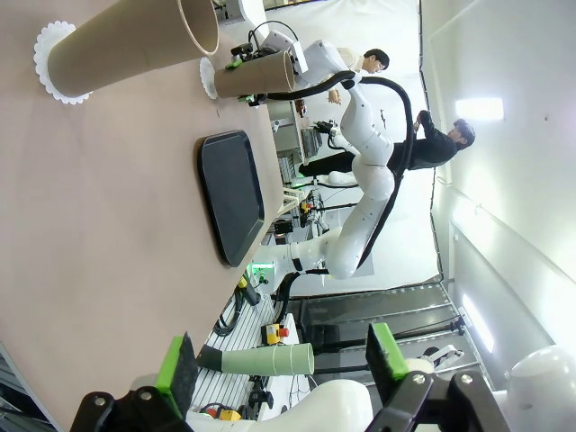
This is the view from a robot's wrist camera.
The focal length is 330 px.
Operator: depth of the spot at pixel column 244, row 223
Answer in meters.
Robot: Estimated at 0.808 meters.
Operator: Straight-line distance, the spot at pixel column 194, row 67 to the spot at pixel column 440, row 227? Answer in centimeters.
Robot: My estimate is 338.8 centimeters.
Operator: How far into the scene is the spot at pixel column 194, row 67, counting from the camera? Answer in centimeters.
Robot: Roughly 61.1 centimeters from the viewpoint.
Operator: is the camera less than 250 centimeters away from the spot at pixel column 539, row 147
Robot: Yep
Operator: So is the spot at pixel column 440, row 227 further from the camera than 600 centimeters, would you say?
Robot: Nope
